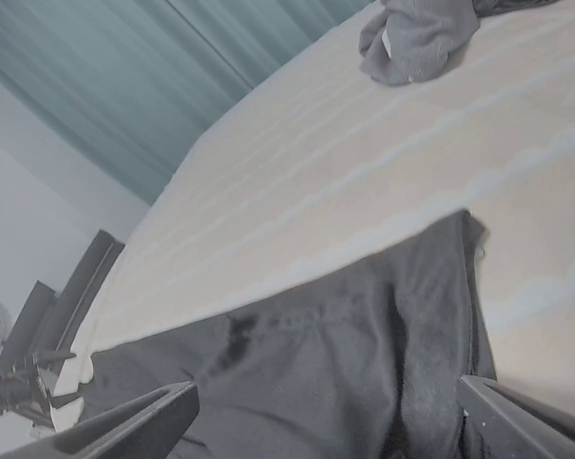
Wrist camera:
Q1. So how far is the spot at [412, 363] from the spot at [182, 111] (cm)? No need to be exact.
A1. 199

Q2. Can you tell me whether the spot at [182, 111] or the spot at [336, 406] is closer to the camera?
A2. spot at [336, 406]

Q3. Depth ordering question: the spot at [91, 292] in front of the spot at [223, 59] relative to the camera?
A3. Nope.

Q4. The spot at [246, 222] — depth (cm)? No need to be exact.
A4. 34

Q5. Which would the camera see as farther away: the spot at [412, 363] or the spot at [471, 168]?
A5. spot at [471, 168]

